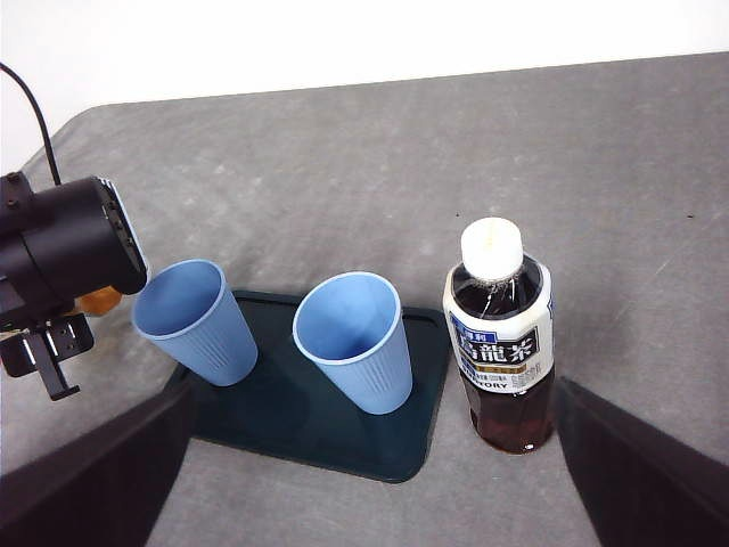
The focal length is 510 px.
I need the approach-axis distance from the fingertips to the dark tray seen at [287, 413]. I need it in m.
0.272 metres in the pointing direction.
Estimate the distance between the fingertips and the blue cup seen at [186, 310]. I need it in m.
0.389 metres, roughly.
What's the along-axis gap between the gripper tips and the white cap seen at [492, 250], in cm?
14.1 centimetres.
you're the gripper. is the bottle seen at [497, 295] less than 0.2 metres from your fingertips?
Yep.
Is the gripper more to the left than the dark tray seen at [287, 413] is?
Nope.
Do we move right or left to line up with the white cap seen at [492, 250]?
right
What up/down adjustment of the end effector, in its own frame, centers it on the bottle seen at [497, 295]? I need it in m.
The gripper should go 0.038 metres down.
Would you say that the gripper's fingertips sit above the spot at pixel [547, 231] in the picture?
Nope.
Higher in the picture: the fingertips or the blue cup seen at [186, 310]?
The blue cup seen at [186, 310] is higher in the picture.
